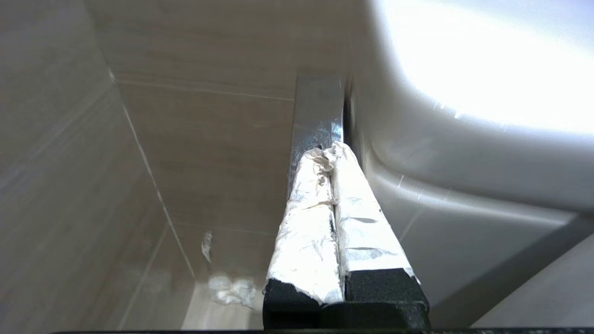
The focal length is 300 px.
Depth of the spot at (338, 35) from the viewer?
Its depth is about 35.5 cm.
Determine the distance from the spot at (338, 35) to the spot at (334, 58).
About 2.8 cm.
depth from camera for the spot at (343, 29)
That's 35.1 cm.
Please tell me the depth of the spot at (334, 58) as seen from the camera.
Somewhere near 37.3 cm.
